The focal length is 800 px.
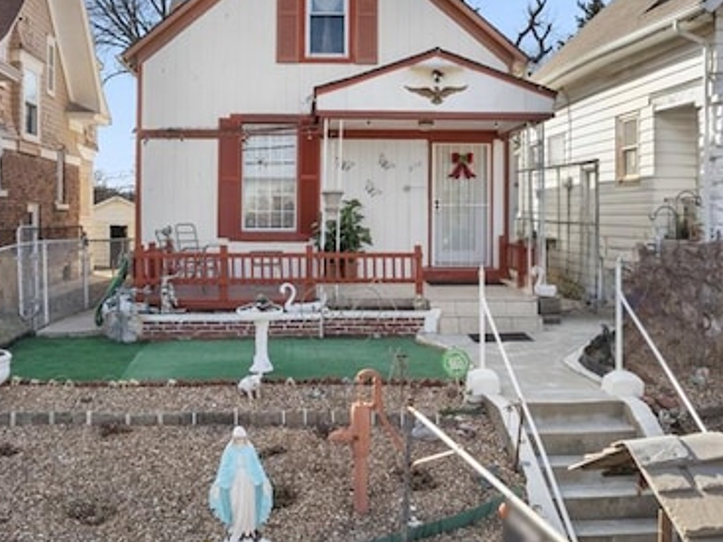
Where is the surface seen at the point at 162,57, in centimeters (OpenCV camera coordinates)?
(-333, -356, 1294)

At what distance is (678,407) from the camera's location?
752cm

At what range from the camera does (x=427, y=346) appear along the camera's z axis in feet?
33.1

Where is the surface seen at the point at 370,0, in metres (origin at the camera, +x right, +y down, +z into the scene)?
(0.15, -4.57, 13.24)

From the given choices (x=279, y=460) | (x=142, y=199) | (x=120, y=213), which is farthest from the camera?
(x=120, y=213)

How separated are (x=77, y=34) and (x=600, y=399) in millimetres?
16847

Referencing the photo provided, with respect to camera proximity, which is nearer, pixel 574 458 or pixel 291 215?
pixel 574 458

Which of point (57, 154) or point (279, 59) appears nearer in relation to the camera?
point (279, 59)

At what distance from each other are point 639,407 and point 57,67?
16.7 metres

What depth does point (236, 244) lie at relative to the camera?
518 inches

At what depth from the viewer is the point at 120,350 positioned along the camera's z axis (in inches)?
388

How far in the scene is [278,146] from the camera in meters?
13.2

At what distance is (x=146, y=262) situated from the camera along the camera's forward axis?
36.0 ft

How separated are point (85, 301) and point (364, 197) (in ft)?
17.3

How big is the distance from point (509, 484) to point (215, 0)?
9.78m

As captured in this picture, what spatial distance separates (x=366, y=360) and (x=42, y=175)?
11.7 meters

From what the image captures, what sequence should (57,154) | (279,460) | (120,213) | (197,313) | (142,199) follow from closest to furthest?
(279,460)
(197,313)
(142,199)
(57,154)
(120,213)

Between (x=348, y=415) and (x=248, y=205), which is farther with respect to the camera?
(x=248, y=205)

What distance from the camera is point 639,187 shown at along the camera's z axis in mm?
13596

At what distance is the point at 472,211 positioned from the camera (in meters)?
13.9

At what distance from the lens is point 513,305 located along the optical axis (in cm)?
1132

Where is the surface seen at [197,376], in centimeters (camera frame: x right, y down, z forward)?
(-173, 110, 842)

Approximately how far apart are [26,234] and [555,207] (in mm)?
11448
